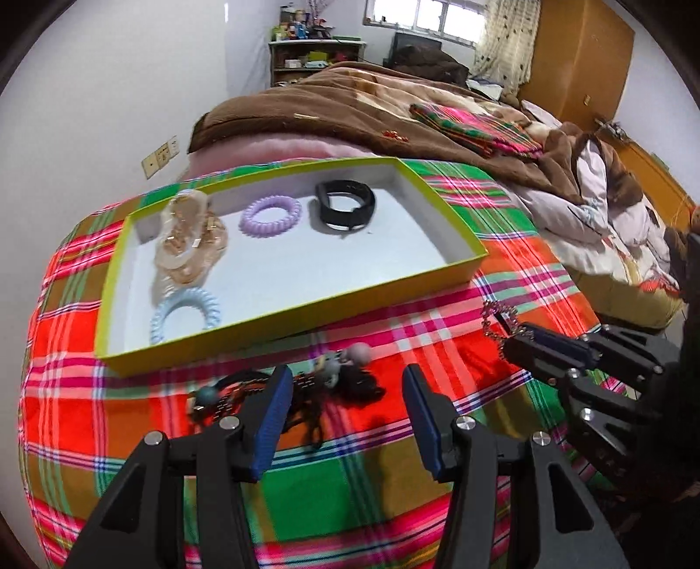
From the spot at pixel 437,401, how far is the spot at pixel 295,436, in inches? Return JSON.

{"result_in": 3.3}

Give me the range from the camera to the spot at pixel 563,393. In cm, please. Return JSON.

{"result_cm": 10.0}

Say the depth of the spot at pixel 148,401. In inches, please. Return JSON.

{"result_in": 5.1}

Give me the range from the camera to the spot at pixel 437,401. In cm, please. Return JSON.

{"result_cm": 8.8}

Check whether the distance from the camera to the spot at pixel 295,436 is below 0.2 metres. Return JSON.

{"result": true}

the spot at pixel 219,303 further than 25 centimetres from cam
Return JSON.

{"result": false}

